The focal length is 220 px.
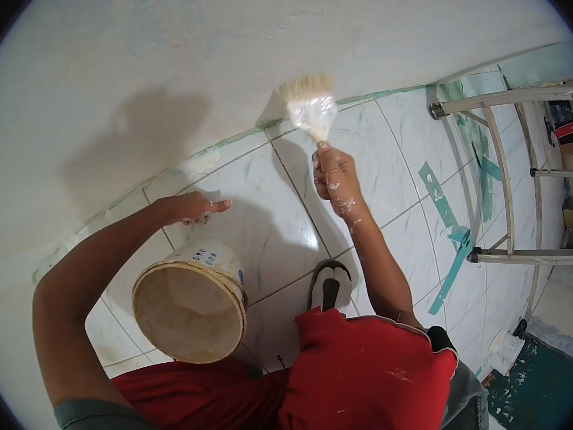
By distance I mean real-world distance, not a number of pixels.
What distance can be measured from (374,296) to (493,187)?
0.77 m

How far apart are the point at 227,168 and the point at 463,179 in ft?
2.36

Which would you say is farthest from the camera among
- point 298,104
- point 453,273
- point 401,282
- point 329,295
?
point 453,273

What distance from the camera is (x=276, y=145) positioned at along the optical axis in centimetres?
45.4

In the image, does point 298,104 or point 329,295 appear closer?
point 298,104

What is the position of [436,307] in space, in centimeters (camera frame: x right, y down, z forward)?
(52.1, 31.8, 58.6)

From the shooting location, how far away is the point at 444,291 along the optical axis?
585 millimetres

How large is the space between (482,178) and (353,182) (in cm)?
69.5

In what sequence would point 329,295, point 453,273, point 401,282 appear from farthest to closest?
point 453,273
point 329,295
point 401,282

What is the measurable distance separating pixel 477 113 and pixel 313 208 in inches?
31.59

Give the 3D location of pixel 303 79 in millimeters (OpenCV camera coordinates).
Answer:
(24, -194, 272)

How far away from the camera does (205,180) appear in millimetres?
434

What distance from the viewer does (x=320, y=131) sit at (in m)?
0.31

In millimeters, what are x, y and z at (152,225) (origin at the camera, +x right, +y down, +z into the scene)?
(-192, 15, 275)

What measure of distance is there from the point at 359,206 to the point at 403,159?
0.991 ft

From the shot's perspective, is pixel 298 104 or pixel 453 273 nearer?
pixel 298 104

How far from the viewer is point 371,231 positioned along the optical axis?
1.045 feet

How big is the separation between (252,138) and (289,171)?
0.11m

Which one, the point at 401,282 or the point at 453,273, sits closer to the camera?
the point at 401,282

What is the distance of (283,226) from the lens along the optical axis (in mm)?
470

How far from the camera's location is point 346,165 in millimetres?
313

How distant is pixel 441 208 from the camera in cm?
54.3

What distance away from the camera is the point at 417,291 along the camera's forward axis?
55.9 cm
